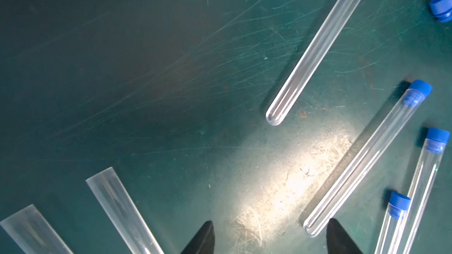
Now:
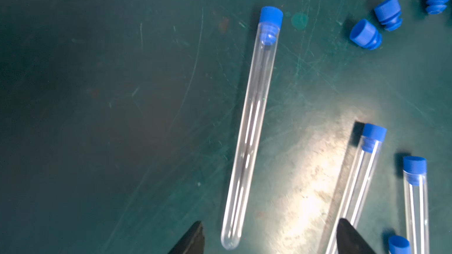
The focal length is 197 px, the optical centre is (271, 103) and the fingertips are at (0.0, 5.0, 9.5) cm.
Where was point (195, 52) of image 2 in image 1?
out of view
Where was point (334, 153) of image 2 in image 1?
[378, 94]
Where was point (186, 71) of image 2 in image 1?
out of view
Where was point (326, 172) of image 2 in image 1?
[365, 109]
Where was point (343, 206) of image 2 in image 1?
[367, 145]
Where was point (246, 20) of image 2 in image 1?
out of view
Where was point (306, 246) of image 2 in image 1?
[326, 163]
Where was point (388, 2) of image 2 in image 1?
out of view
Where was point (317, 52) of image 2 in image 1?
[399, 2]
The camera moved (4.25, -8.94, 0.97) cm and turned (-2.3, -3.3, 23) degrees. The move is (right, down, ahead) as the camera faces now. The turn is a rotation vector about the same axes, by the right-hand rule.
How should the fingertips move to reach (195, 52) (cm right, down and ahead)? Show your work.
In image 1: out of view, so can't triangulate
Depth by eye ≈ 13.4 cm
Right of the camera ≈ -5.2 cm
Down from the camera ≈ -3.2 cm
Offset = (right, down, depth) − fingertips = (-5.2, -3.2, 13.4) − (0.0, 5.0, 9.5) = (-5.2, -8.2, 3.9) cm
Between the fingers? no
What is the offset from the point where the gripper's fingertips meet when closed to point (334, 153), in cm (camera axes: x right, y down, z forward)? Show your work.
In image 1: (378, 94)
Lens distortion: small
Without the rotation = (378, 94) rotated by (2.3, 3.3, -23) degrees = (379, 41)
Shift in y = 41 − 153 = -112 px
Pixels from centre = 41 − 103 = -62 px
Depth = (focal length × move down − pixels from centre × move ahead) / shift = (197 × (-8.94) − (-62) × 0.97) / (-112) = (-1761.18 − (-60.14)) / (-112) = -1701.04 / (-112) = 15.2 cm
Right of the camera ≈ 4.8 cm
Down from the camera ≈ 3.6 cm
Offset = (right, down, depth) − fingertips = (4.8, 3.6, 15.2) − (0.0, 5.0, 9.5) = (4.8, -1.4, 5.7) cm
Between the fingers? no
